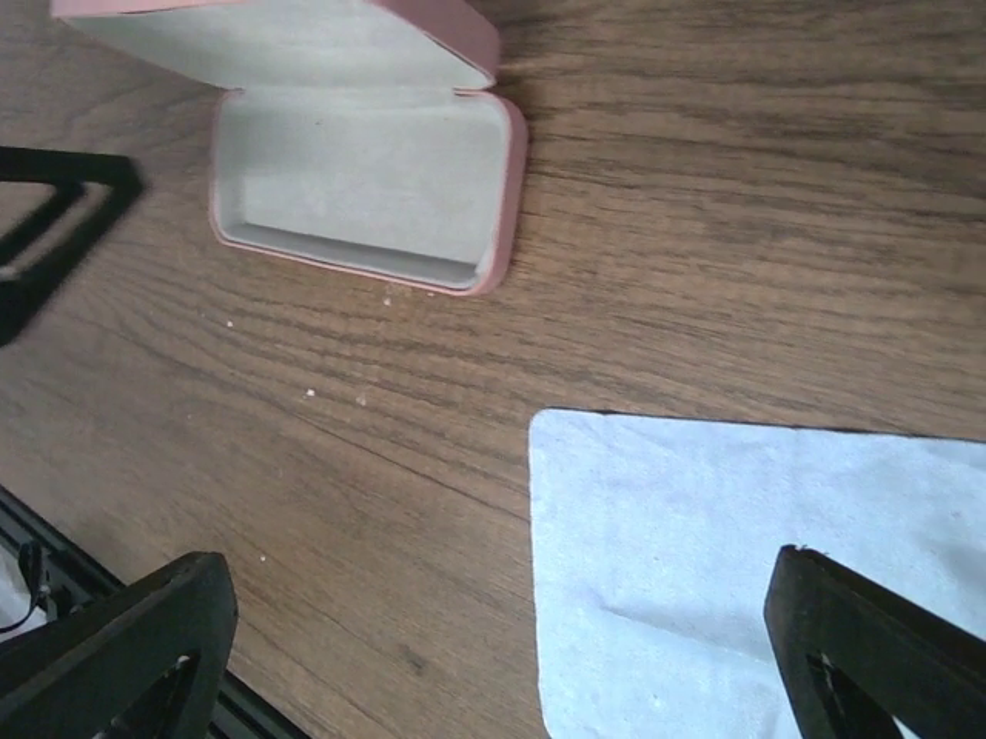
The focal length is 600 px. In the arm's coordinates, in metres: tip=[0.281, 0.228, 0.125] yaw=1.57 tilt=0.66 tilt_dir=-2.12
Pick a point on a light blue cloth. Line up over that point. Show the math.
Light blue cloth: pixel (663, 519)
Spot straight below the gripper: (697, 446)
Error right in the image ≈ -0.010 m
Error up in the image ≈ -0.027 m
Image right, in the arm's axes = (cos(yaw), sin(yaw)) = (cos(1.57), sin(1.57)) = (0.001, 1.000)
Image up, in the arm's axes = (-sin(yaw), cos(yaw)) = (-1.000, 0.001)
Move = error right * image right + error up * image up = -0.010 * (0.001, 1.000) + (-0.027) * (-1.000, 0.001) = (0.027, -0.010) m
Goal = tip + move = (0.281, 0.228) + (0.027, -0.010) = (0.308, 0.218) m
Distance to move = sqrt(0.027^2 + (-0.010)^2) = 0.029 m
Lined up before moving (within 0.02 m)? 0.029 >= 0.02, so no
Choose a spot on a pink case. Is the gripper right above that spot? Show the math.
Pink case: pixel (367, 157)
Spot straight below the gripper: (697, 446)
Error right in the image ≈ -0.136 m
Error up in the image ≈ 0.104 m
Image right, in the arm's axes = (cos(yaw), sin(yaw)) = (cos(1.57), sin(1.57)) = (0.001, 1.000)
Image up, in the arm's axes = (-sin(yaw), cos(yaw)) = (-1.000, 0.001)
Move = error right * image right + error up * image up = -0.136 * (0.001, 1.000) + 0.104 * (-1.000, 0.001) = (-0.104, -0.136) m
Goal = tip + move = (0.281, 0.228) + (-0.104, -0.136) = (0.177, 0.092) m
Distance to move = sqrt((-0.104)^2 + (-0.136)^2) = 0.171 m
Lined up (within 0.02 m)? 0.171 >= 0.02, so no
